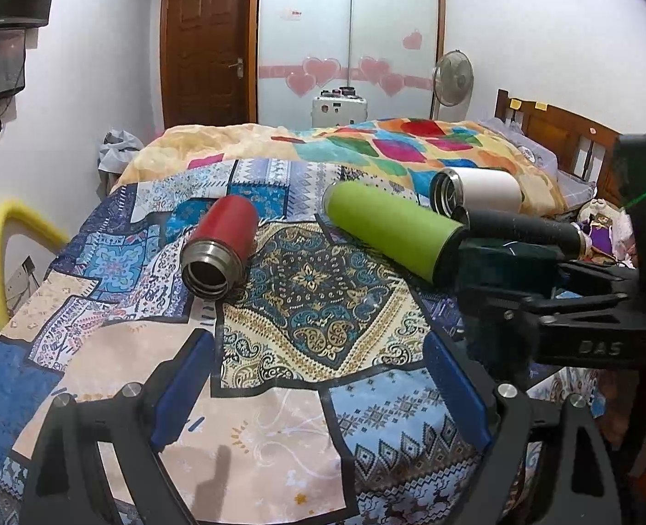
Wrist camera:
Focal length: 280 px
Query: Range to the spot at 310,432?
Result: 14.3 cm.
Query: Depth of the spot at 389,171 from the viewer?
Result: 65.9 cm.
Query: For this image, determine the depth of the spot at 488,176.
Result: 33.6 cm.
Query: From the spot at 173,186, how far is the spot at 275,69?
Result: 171.4 cm.
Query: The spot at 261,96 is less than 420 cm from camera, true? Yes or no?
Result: Yes.
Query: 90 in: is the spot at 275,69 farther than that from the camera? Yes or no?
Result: No.
